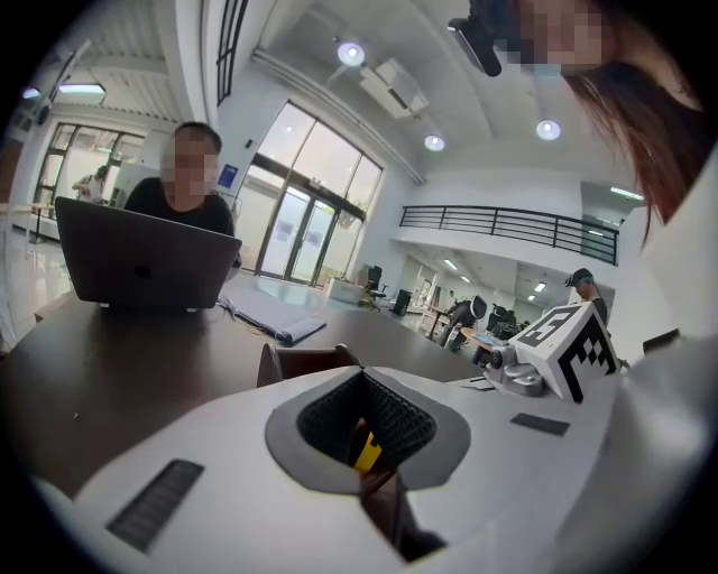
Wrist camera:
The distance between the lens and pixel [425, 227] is 16 ft.
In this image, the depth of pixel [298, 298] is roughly 10 ft.
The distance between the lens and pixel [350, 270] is 16 ft.
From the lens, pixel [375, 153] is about 14 ft away.
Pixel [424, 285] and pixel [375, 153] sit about 17 ft from each other.
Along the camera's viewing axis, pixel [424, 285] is 22 ft out.
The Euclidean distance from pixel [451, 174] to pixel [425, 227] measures 6 ft.
